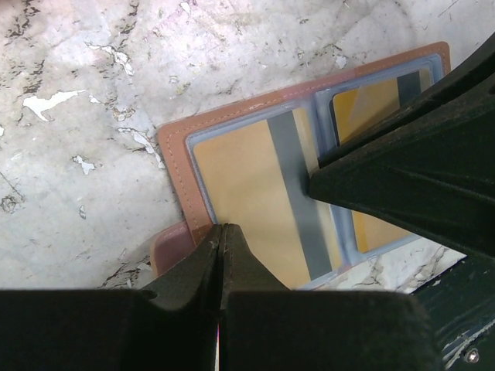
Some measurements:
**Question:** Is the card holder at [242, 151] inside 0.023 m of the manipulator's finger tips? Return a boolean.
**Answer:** False

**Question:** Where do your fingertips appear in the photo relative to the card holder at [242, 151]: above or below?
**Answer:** Below

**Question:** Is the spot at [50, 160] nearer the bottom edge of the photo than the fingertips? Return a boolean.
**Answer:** False

